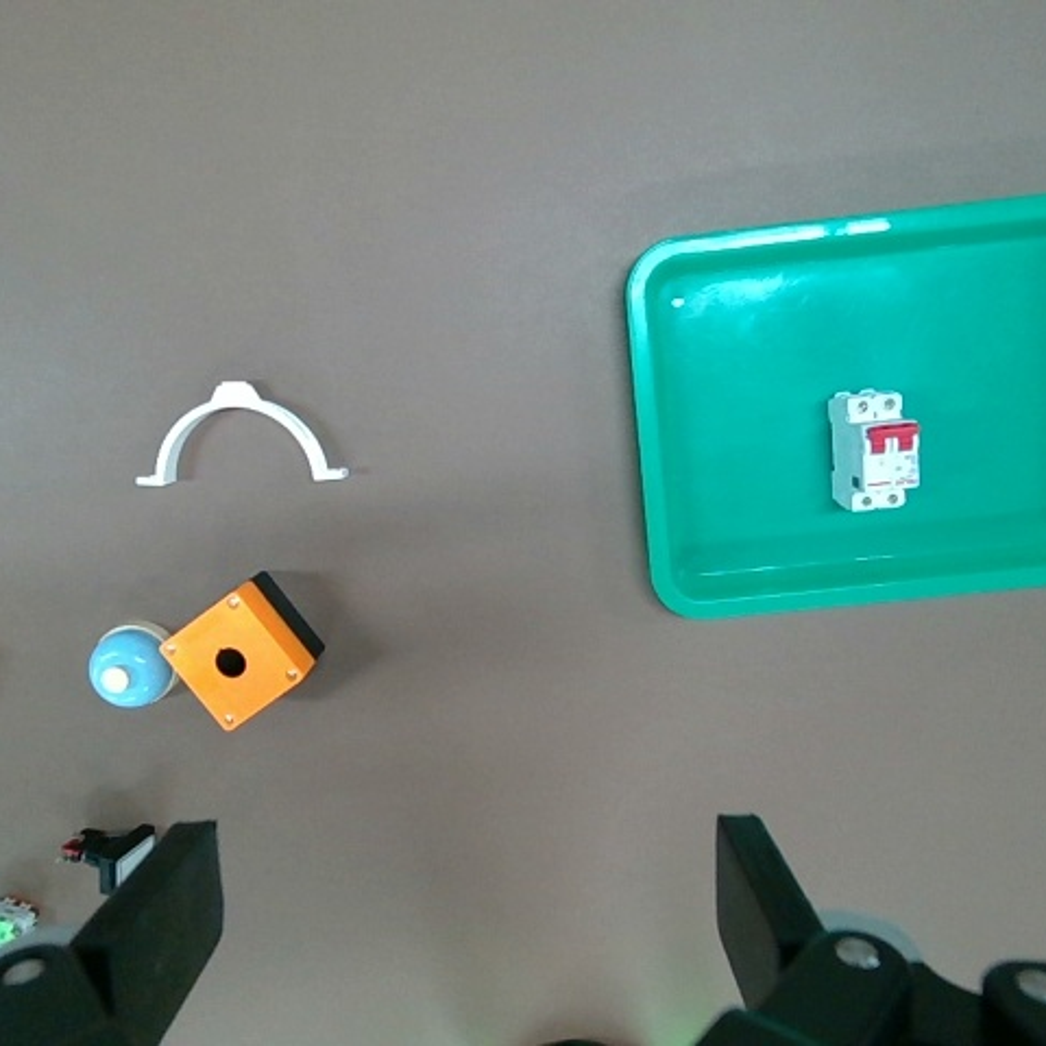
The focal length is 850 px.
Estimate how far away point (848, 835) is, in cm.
66.1
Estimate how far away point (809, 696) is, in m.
0.640
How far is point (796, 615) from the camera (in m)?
0.629
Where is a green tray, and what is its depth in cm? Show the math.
Location: (986, 310)
Opposite edges: (872, 215), (910, 594)
Span in the image = √((910 - 872)² + (594 - 215)²) = 381 px
True span ≈ 26.1 cm
Distance from the camera = focal length × true span / span in the image = 850 × 26.1 / 381 = 58.2 cm
